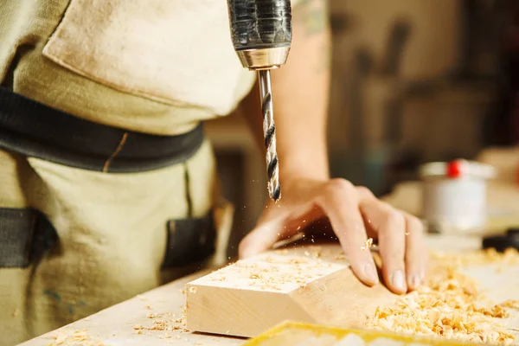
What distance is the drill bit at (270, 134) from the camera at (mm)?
Around 648 millimeters.
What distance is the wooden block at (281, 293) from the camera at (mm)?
Around 664 millimeters.
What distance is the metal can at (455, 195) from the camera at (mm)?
Around 1212 millimeters.
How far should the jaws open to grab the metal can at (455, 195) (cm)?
Around 9.3 centimeters.
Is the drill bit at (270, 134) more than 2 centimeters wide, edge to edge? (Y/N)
N.
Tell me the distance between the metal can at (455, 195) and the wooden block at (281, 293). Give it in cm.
Around 59.9 centimeters.
